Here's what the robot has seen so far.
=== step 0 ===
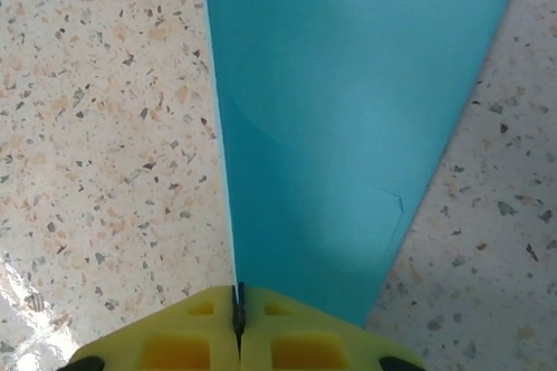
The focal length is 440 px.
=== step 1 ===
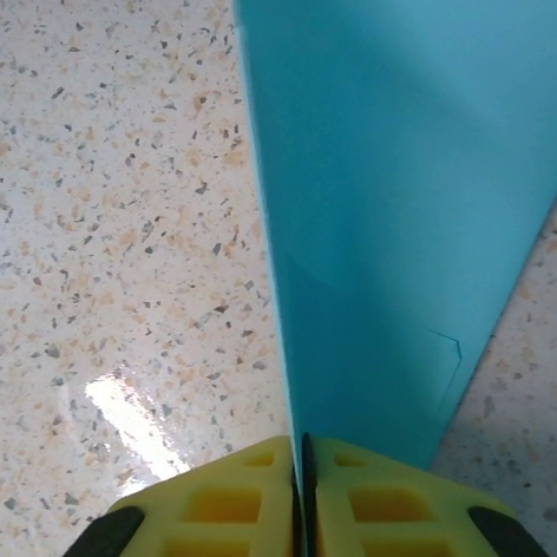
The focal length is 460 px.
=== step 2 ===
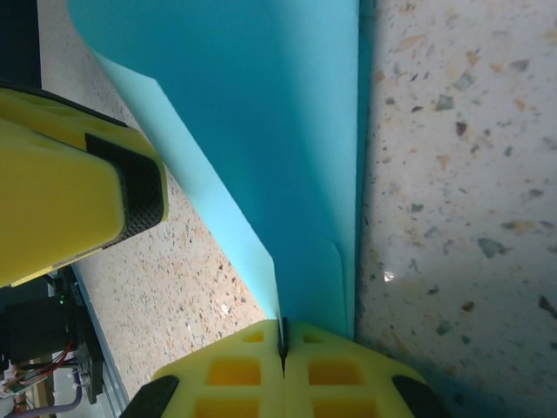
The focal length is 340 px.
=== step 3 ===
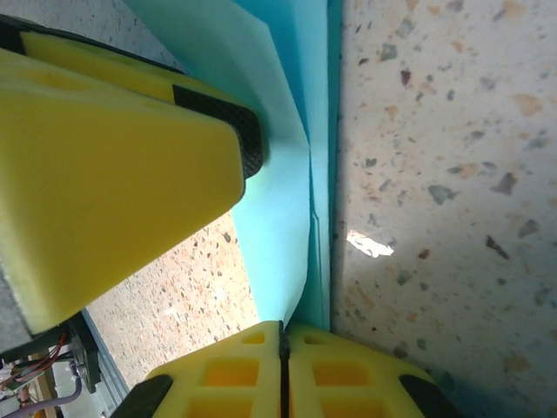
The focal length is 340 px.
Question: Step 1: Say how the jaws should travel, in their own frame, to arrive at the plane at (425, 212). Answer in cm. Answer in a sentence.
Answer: For the tool tip to get to the plane at (425, 212), move it 2.8cm to the right, 4.1cm up and 3.4cm forward.

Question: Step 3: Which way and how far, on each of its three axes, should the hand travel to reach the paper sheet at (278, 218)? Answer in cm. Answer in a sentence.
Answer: Relative to the jaws and in their own frame, the paper sheet at (278, 218) is 0.2cm to the left, 3.2cm up and 0.9cm forward.

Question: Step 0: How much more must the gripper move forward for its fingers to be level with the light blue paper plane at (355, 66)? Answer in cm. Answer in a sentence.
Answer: Looking down the gripper's axis, the fingertips are behind the light blue paper plane at (355, 66) by 5.1cm.

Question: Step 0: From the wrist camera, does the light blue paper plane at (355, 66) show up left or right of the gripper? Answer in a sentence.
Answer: The lateral correction needed for the light blue paper plane at (355, 66) is to the right.

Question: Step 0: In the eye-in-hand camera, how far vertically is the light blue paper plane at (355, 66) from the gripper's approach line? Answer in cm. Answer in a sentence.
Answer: Aligning the fingers with the light blue paper plane at (355, 66), as seen in the wrist camera, takes a vertical move of 3.9cm up.

